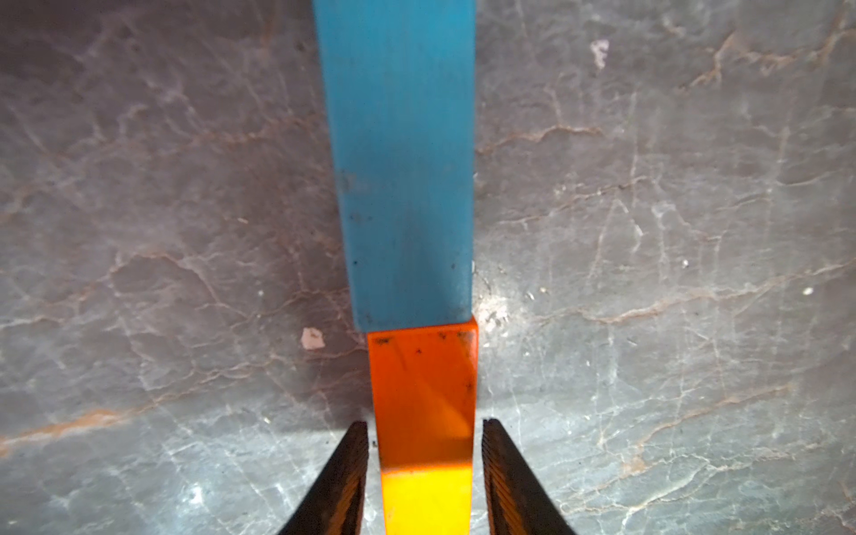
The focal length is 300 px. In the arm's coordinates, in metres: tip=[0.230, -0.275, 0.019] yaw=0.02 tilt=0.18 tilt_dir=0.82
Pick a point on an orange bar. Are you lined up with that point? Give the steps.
Orange bar: at (425, 408)
Where the gripper would land: (425, 434)
Offset right in the picture ≈ -0.001 m
Offset up in the picture ≈ 0.018 m
Picture right, in the arm's axes = (cos(yaw), sin(yaw)) = (cos(0.02), sin(0.02)) = (1.000, 0.020)
Picture up, in the arm's axes = (-sin(yaw), cos(yaw)) = (-0.020, 1.000)
Move = offset right · picture right + offset up · picture up = -0.001 · (1.000, 0.020) + 0.018 · (-0.020, 1.000) = (-0.001, 0.018) m
New position = tip + move = (0.230, -0.275) + (-0.001, 0.018) = (0.229, -0.257) m
Distance to move = √((-0.001)² + 0.018²) = 0.018 m
Lined up (within 0.02 m)? 0.018 < 0.02, so yes
